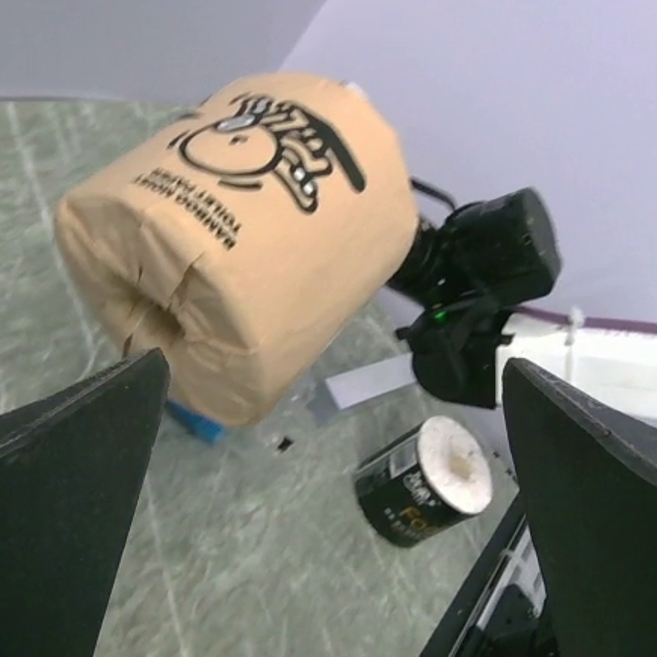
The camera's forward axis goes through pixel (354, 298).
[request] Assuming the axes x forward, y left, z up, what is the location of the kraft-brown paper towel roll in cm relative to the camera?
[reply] [17.8, 3.8, 1.6]
